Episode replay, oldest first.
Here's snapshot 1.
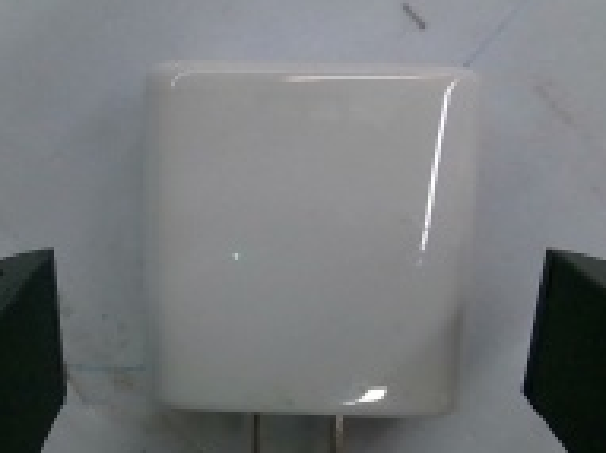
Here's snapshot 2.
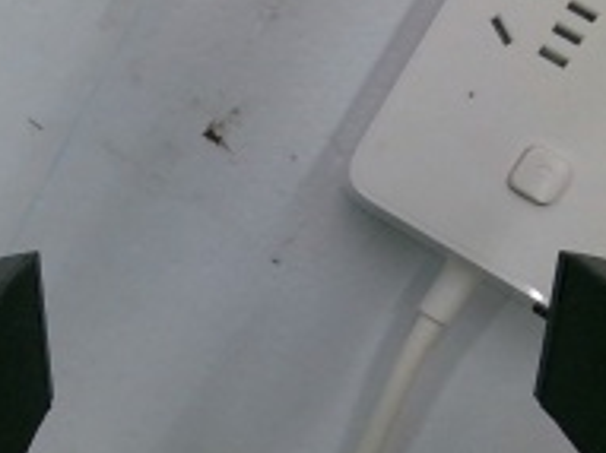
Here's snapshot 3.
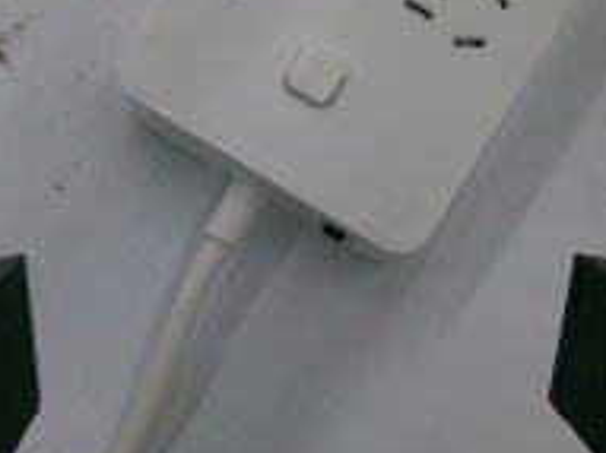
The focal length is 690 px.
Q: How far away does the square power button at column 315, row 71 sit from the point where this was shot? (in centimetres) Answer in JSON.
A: {"value_cm": 16.6}
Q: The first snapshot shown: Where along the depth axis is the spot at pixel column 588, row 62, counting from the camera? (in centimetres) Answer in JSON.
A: {"value_cm": 12.3}
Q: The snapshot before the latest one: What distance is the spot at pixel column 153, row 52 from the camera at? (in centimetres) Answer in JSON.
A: {"value_cm": 21.5}
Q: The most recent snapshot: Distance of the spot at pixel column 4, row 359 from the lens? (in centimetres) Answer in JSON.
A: {"value_cm": 9.4}
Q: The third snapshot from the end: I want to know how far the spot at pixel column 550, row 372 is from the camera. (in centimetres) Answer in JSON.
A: {"value_cm": 9.8}
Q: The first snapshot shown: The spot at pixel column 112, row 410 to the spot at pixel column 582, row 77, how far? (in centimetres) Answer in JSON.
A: {"value_cm": 10.1}
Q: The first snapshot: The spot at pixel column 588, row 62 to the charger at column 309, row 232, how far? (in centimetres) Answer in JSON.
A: {"value_cm": 6.0}
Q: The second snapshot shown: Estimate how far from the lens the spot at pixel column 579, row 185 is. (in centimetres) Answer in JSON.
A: {"value_cm": 18.0}
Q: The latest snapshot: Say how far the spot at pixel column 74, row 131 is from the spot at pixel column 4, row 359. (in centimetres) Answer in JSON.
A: {"value_cm": 10.9}
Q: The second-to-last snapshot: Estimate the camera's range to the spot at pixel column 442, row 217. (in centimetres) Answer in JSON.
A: {"value_cm": 18.1}
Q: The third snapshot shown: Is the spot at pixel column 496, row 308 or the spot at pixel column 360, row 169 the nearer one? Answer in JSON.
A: {"value": "spot at pixel column 360, row 169"}
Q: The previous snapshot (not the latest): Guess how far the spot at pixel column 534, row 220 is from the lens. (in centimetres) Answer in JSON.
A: {"value_cm": 18.1}
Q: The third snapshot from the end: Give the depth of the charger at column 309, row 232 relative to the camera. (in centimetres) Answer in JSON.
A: {"value_cm": 9.7}
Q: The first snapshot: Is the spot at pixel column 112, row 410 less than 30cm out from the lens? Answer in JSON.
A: {"value": true}
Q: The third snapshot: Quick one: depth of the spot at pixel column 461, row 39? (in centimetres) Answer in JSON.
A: {"value_cm": 17.2}
